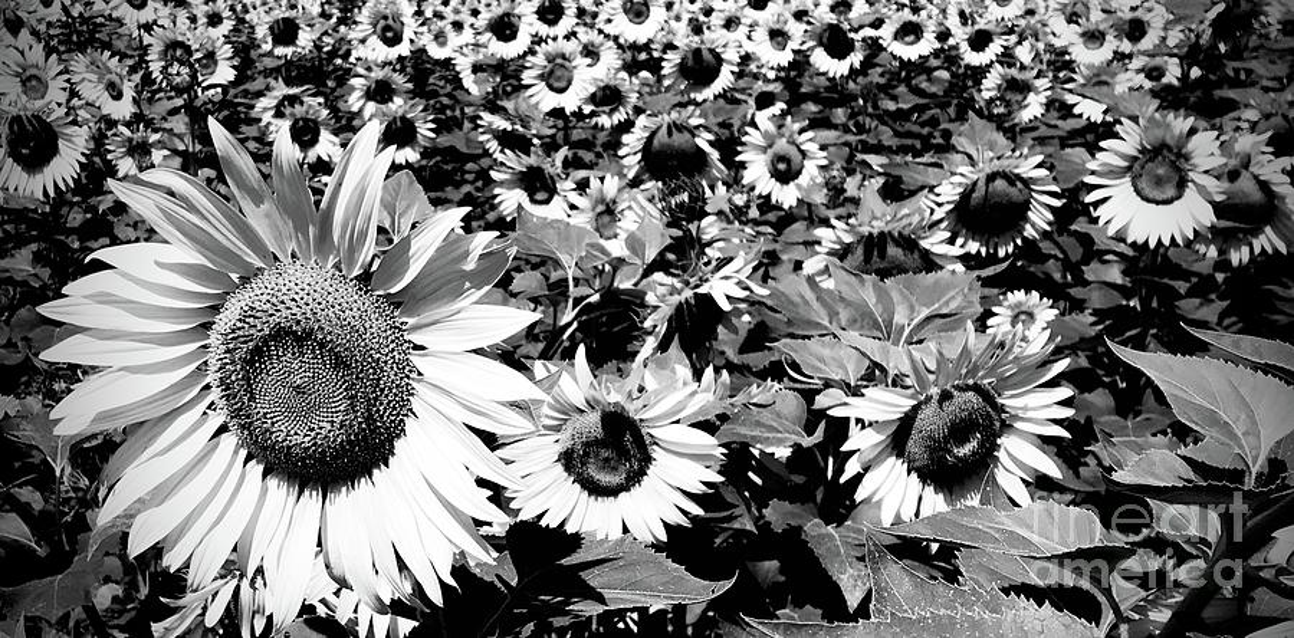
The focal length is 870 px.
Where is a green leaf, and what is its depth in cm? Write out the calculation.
Pixel: (1012, 529)
Edges: (886, 529), (1122, 543)
Size in pixels = √((1122 - 886)² + (543 - 529)²) = 236 px
Actual size ≈ 19.0 cm
Distance from the camera = focal length × actual size / size in pixels = 870 × 19.0 / 236 = 70.0 cm
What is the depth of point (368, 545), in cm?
77.5
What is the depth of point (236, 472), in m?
0.81
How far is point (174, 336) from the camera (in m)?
0.79
